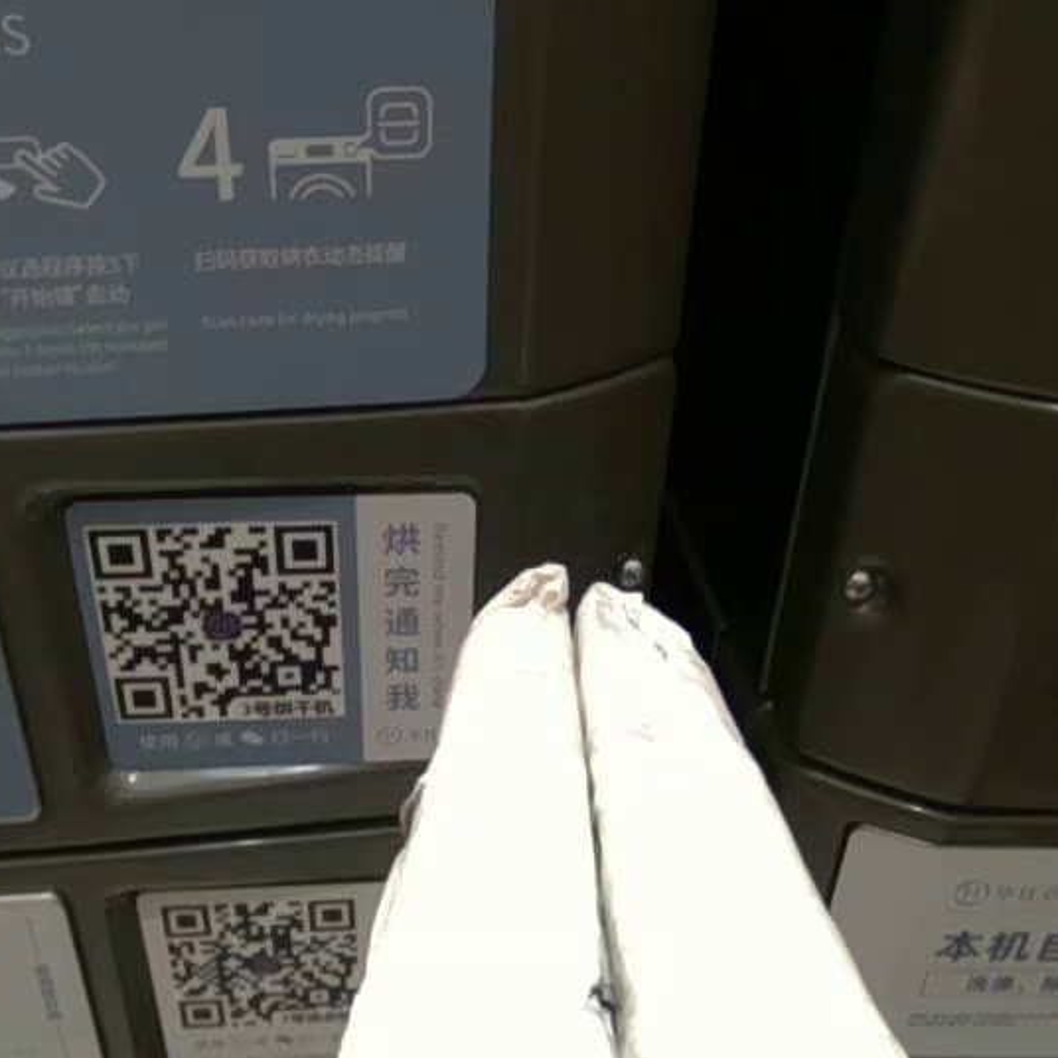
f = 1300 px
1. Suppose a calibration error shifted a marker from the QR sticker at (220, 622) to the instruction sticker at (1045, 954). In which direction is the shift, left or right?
right
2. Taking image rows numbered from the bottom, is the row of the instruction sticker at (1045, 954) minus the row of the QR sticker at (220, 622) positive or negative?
negative
